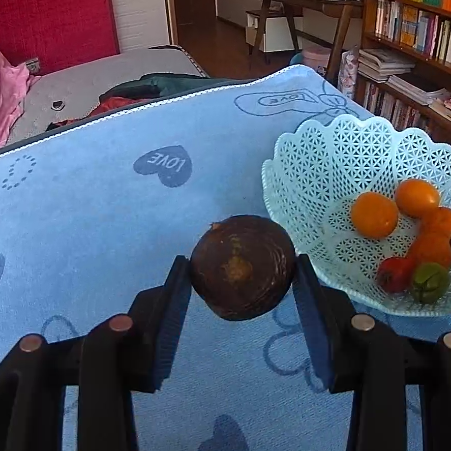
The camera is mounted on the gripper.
Q: Dragging both straight at the camera, does the red tomato seen at (x=393, y=275) reach it after the dark brown round fruit seen at (x=243, y=261)?
A: yes
Q: Adding atmospheric haze in post, where far objects fade toward gray, which of the dark brown round fruit seen at (x=243, y=261) or the red tomato seen at (x=393, y=275) would keep more of its original color?
A: the dark brown round fruit
Q: With pixel x increasing to the right, is the red tomato seen at (x=393, y=275)'s x-coordinate minus the image centre's x positive or negative?
A: positive
Q: Which side of the red tomato seen at (x=393, y=275), left or right in the camera view, faces away from the dark brown round fruit seen at (x=243, y=261)?
A: right
